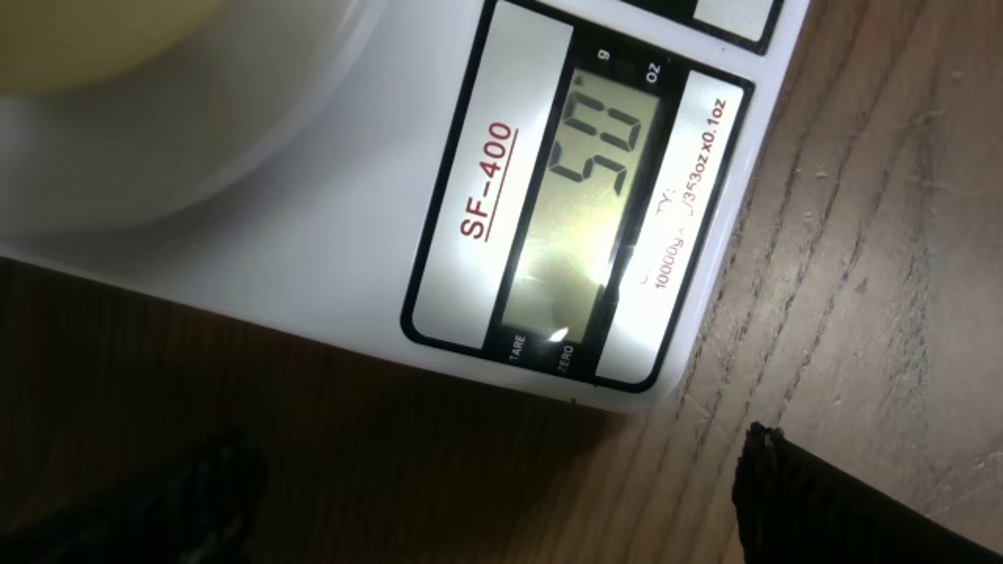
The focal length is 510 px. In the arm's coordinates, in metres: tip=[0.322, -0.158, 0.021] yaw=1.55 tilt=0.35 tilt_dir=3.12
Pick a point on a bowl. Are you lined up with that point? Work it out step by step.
Bowl: at (94, 46)
Where the gripper would land: (499, 406)
Gap right in the image: about -0.059 m
Gap up in the image: about 0.070 m
Image right, in the arm's axes = (cos(yaw), sin(yaw)) = (cos(1.55), sin(1.55)) = (0.021, 1.000)
Image up, in the arm's axes = (-sin(yaw), cos(yaw)) = (-1.000, 0.021)
Move = gap right * image right + gap up * image up = -0.059 * (0.021, 1.000) + 0.070 * (-1.000, 0.021) = (-0.071, -0.058) m
New position = tip + move = (0.322, -0.158) + (-0.071, -0.058) = (0.251, -0.216) m
Distance to move = sqrt((-0.071)^2 + (-0.058)^2) = 0.092 m
Lined up (within 0.02 m)? 0.092 >= 0.02, so no
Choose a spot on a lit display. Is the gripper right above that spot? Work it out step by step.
Lit display: at (602, 220)
Where the gripper would land: (499, 406)
Gap right in the image: about 0.021 m
Gap up in the image: about 0.045 m
Image right, in the arm's axes = (cos(yaw), sin(yaw)) = (cos(1.55), sin(1.55)) = (0.021, 1.000)
Image up, in the arm's axes = (-sin(yaw), cos(yaw)) = (-1.000, 0.021)
Move = gap right * image right + gap up * image up = 0.021 * (0.021, 1.000) + 0.045 * (-1.000, 0.021) = (-0.045, 0.022) m
New position = tip + move = (0.322, -0.158) + (-0.045, 0.022) = (0.277, -0.136) m
Distance to move = sqrt((-0.045)^2 + 0.022^2) = 0.050 m
Lined up (within 0.02 m)? 0.050 >= 0.02, so no
